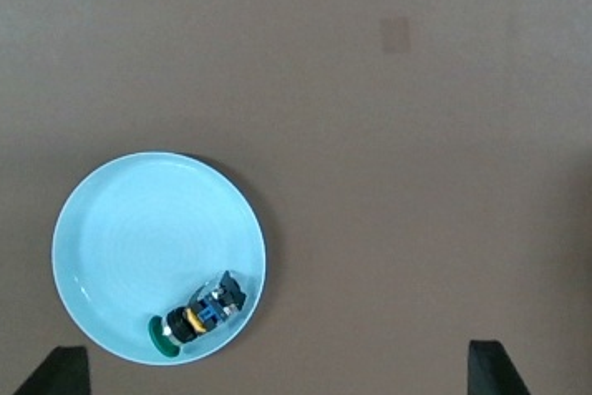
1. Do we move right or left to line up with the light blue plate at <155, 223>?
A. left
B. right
A
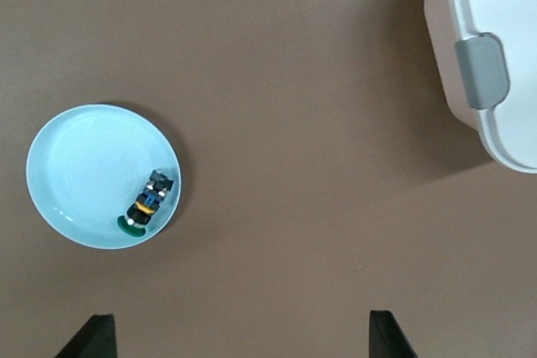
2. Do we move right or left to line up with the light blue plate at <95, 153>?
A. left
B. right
A
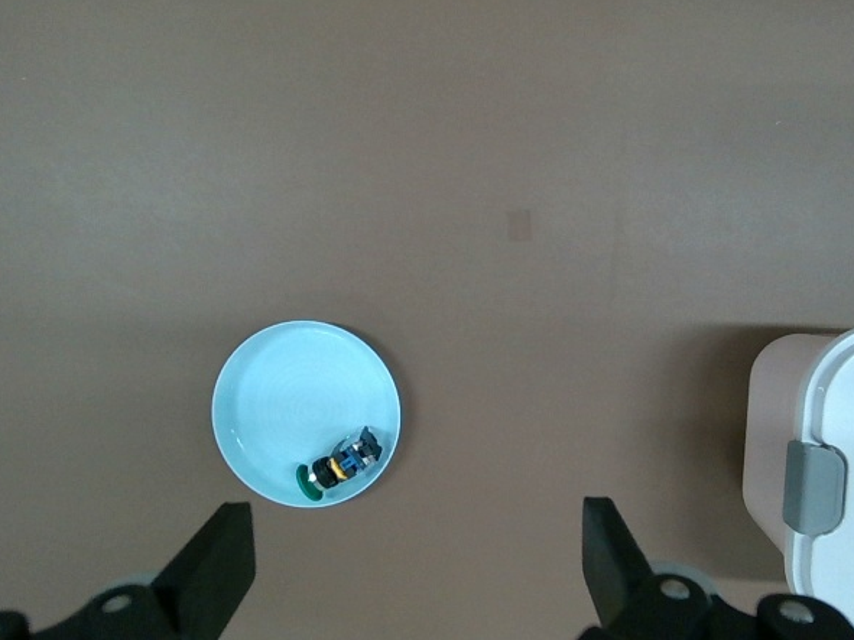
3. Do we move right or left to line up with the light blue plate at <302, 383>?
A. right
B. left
B
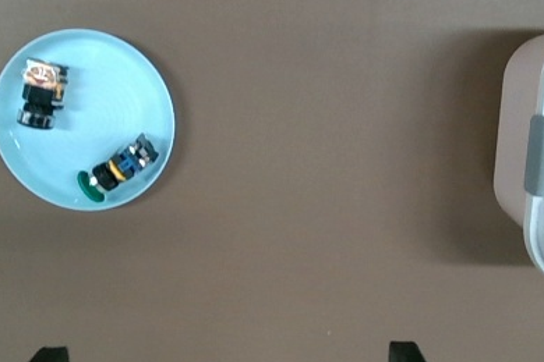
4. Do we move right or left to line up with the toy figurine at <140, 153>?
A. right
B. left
B
